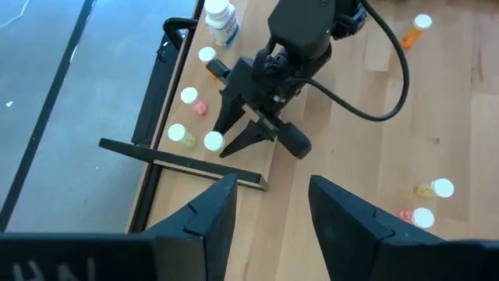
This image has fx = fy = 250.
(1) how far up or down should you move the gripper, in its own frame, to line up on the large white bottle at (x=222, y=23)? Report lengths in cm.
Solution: up by 9.8 centimeters
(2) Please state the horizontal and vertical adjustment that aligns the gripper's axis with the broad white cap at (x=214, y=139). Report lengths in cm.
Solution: left by 6.1 centimeters and down by 5.6 centimeters
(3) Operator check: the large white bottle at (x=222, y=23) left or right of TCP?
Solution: left
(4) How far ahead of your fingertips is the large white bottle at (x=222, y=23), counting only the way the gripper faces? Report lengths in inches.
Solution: 14.0 inches
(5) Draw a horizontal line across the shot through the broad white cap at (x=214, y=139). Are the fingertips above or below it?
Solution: below
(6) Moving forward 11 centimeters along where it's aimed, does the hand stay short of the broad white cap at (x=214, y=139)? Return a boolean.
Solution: true
